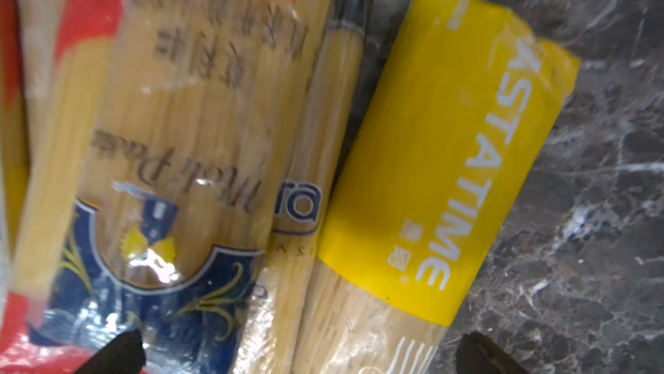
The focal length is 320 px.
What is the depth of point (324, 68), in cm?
14.5
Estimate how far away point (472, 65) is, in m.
0.14
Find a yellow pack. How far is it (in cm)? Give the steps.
Location: (477, 82)
Endpoints: (370, 106), (521, 184)
Apparent size = √((521 - 370)² + (184 - 106)²) = 170 px
Actual size ≈ 7.9 cm
Depth = focal length · actual size / apparent size = 320 · 7.9 / 170 = 14.9 cm
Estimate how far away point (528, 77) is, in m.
0.14
